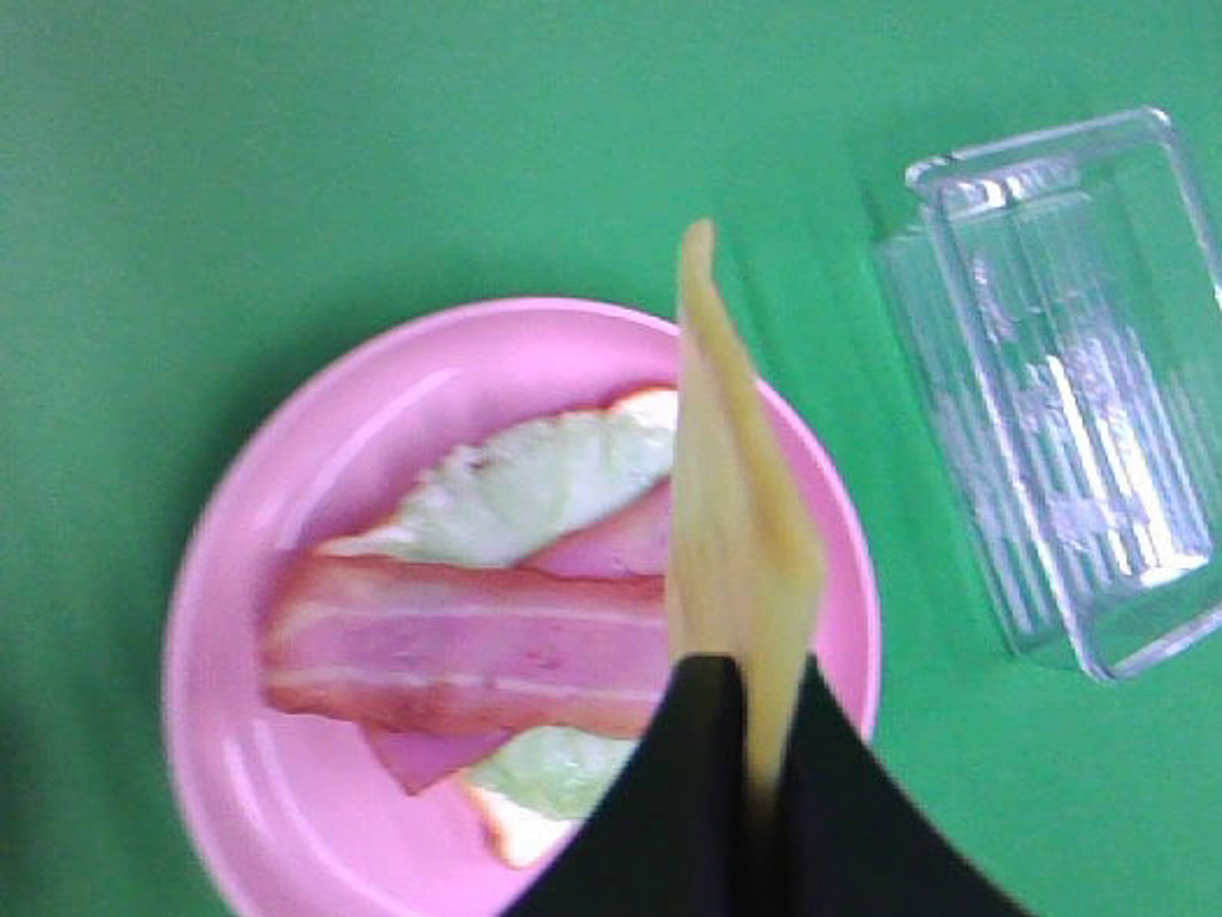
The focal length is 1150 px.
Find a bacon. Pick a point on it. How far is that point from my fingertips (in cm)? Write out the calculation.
Where the fingertips would meet: at (737, 734), depth ~ 12.1 cm
Bacon: at (378, 641), depth ~ 30.5 cm
Ahead = object depth - fingertip depth = 30.5 - 12.1 = 18.4 cm
Right of the fingertips ~ -9.5 cm
Down from the fingertips ~ 2.3 cm
Straight-line distance = sqrt(ahead**2 + right**2 + down**2) = sqrt(18.4**2 + (-9.5)**2 + 2.3**2) = 20.8 cm
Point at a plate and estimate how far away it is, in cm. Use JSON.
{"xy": [361, 880], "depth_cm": 31.3}
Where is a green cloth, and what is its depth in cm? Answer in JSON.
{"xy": [285, 145], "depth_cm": 34.7}
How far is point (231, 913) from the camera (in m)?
0.306
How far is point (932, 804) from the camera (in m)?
0.413
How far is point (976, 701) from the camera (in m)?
0.429
